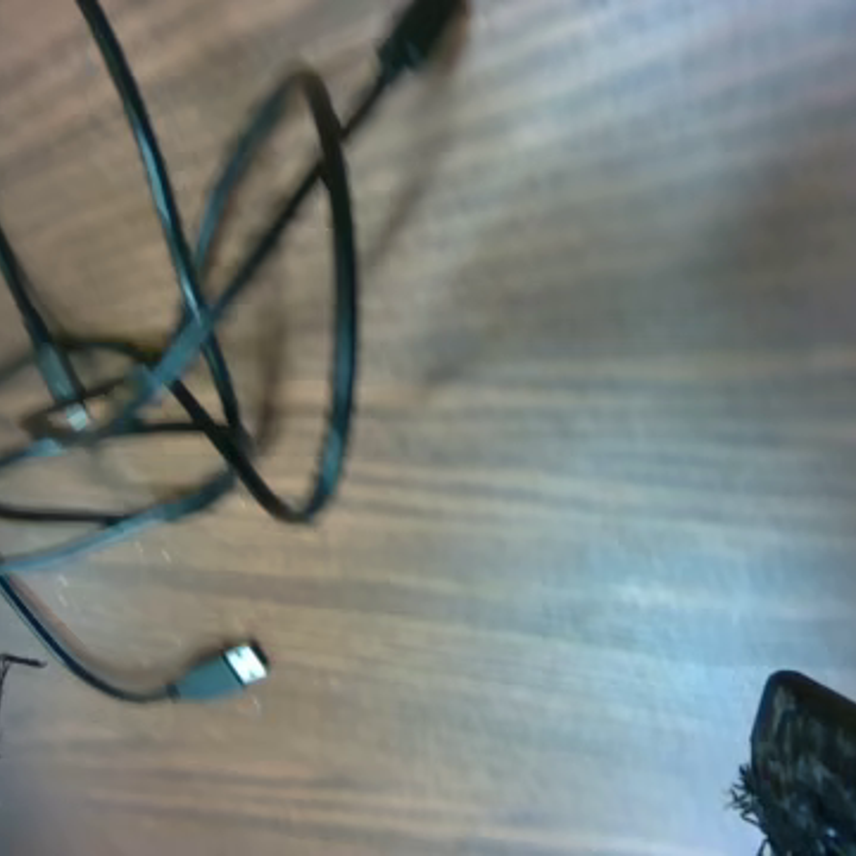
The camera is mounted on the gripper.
<question>How far are the fingers' ends from the small plug seen at 234,669 in inches? Roughly is fine. Just the number.</question>
<answer>9</answer>
